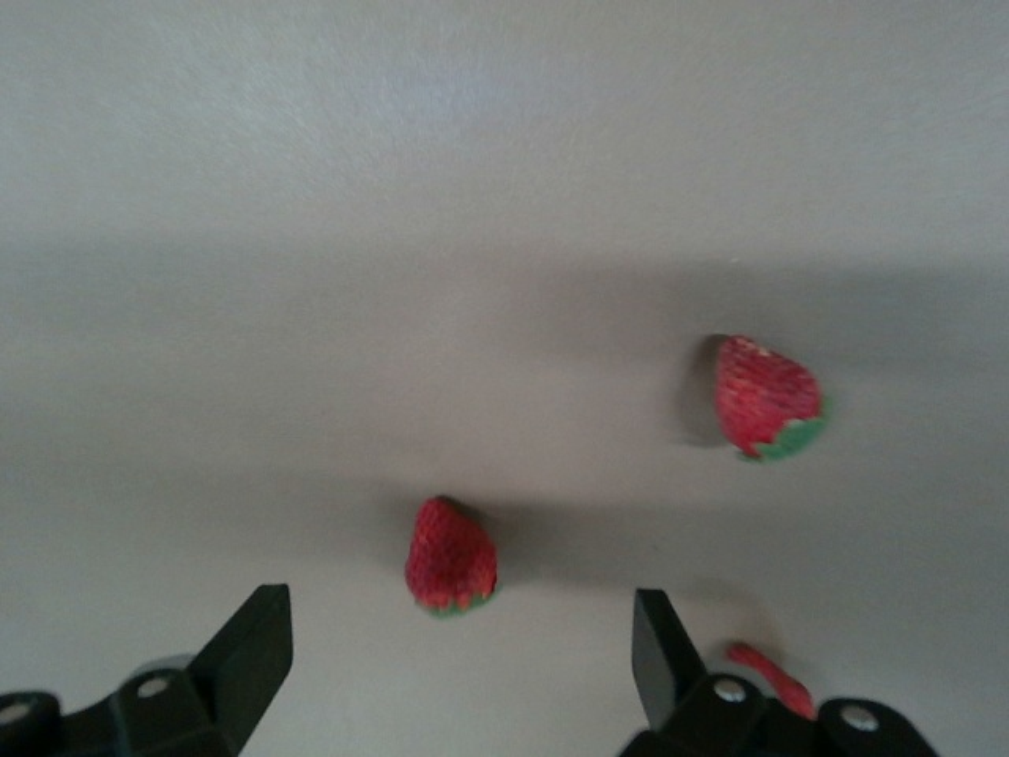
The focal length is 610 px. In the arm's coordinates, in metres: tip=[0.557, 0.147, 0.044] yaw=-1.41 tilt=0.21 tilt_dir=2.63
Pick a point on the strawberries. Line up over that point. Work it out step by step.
Strawberries: at (451, 555)
Where the gripper would land: (496, 509)
Offset right in the image ~ -0.013 m
Offset up in the image ~ -0.009 m
Image right, in the arm's axes = (cos(yaw), sin(yaw)) = (cos(-1.41), sin(-1.41)) = (0.160, -0.987)
Image up, in the arm's axes = (-sin(yaw), cos(yaw)) = (0.987, 0.160)
Move = offset right * image right + offset up * image up = -0.013 * (0.160, -0.987) + (-0.009) * (0.987, 0.160) = (-0.011, 0.011) m
New position = tip + move = (0.557, 0.147) + (-0.011, 0.011) = (0.546, 0.158) m
Length of the move = sqrt((-0.011)**2 + 0.011**2) = 0.016 m
Lined up before moving (within 0.02 m)? 0.016 < 0.02, so yes
